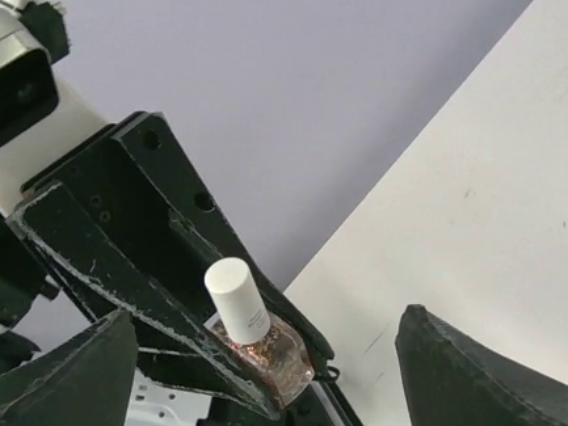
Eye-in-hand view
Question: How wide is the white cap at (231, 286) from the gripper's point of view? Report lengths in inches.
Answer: 0.6 in

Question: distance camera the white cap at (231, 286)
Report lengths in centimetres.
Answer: 18.3 cm

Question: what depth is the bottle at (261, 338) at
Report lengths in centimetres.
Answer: 20.3 cm

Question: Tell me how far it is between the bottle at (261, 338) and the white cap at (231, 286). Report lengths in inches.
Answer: 1.2 in

